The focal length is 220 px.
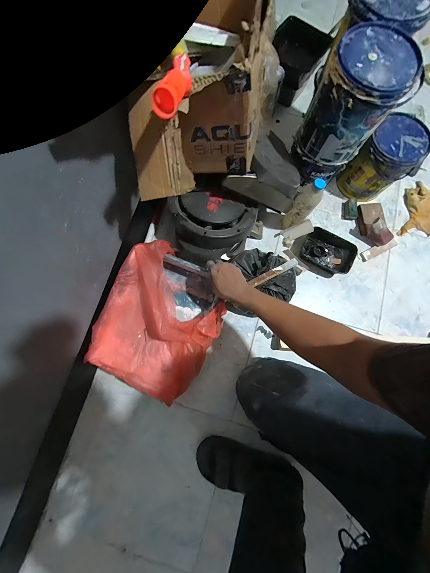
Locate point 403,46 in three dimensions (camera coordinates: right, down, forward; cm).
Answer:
(39.1, -49.8, 44.8)

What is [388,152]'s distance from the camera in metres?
0.63

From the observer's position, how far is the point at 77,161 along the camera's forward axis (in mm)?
412

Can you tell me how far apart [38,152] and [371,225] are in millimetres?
885

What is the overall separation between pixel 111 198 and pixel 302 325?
0.54 m

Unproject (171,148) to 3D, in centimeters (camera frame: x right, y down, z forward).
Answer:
(-7.6, -24.1, 37.6)

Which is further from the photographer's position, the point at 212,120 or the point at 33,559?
the point at 33,559

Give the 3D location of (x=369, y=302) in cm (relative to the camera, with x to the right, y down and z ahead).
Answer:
(53.1, 5.4, 74.3)

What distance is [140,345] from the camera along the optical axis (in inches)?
24.65

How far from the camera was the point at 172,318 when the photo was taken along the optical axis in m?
0.57

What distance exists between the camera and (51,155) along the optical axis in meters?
0.36

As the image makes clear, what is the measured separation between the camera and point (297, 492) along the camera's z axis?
54.0 centimetres

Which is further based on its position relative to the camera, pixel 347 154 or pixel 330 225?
pixel 330 225

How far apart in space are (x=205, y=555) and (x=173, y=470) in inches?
9.16

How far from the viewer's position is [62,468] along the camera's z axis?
638 mm

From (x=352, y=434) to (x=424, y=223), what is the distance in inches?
32.43

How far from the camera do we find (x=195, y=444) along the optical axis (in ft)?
2.12

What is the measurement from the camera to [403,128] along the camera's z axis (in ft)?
2.12

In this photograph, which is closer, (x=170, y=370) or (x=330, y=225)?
(x=170, y=370)

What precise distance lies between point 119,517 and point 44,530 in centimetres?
20.9

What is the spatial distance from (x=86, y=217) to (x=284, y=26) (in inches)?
42.83
